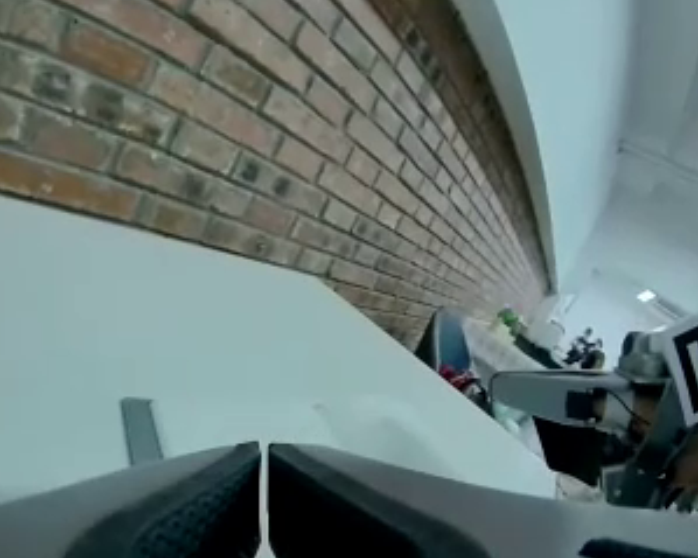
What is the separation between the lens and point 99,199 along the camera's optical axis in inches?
15.58

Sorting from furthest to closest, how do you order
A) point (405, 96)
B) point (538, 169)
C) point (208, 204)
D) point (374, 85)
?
point (538, 169)
point (405, 96)
point (374, 85)
point (208, 204)

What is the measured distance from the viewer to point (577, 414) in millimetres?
236

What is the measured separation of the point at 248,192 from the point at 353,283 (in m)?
0.473

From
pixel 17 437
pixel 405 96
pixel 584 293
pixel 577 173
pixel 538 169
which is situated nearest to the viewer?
pixel 17 437

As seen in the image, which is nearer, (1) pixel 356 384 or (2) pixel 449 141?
(1) pixel 356 384

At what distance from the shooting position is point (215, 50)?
41.8 cm

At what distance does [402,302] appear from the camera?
4.231ft

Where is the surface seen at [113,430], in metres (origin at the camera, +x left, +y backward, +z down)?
(0.126, -0.158, 0.087)

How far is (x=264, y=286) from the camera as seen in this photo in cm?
56.0

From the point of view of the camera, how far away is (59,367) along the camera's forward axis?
0.549 feet

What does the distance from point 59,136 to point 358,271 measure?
76.6cm

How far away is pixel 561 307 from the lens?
14.686 ft

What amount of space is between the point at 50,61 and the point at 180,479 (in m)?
0.465

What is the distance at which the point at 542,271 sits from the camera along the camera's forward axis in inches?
131.99

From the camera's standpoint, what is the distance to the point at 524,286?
2.998m

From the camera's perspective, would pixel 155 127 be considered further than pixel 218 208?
No

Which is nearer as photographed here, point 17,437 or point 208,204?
point 17,437

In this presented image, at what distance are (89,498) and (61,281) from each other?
0.273m

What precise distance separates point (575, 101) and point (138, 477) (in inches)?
67.74

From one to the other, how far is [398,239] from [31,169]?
2.948 feet

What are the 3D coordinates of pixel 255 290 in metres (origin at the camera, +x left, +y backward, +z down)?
(0.139, -0.516, 0.018)

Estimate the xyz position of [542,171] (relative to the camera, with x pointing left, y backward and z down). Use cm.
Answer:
(-76.6, -132.7, -40.8)
